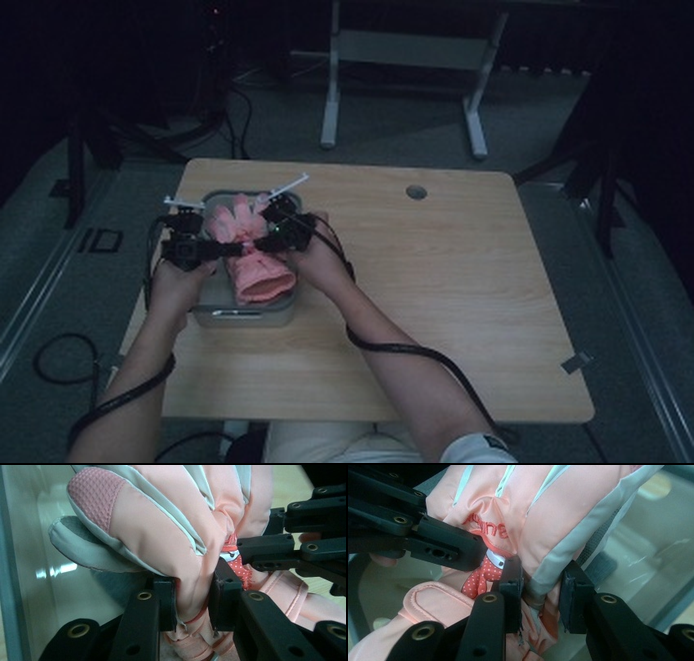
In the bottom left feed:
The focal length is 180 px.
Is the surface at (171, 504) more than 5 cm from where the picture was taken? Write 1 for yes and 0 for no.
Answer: 1
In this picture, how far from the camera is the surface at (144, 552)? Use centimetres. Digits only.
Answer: 7.4
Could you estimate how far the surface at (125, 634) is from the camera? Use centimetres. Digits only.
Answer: 5.2
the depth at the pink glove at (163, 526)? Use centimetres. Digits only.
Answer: 7.2
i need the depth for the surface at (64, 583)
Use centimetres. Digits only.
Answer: 16.0
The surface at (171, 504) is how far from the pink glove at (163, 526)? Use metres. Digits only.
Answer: 0.010
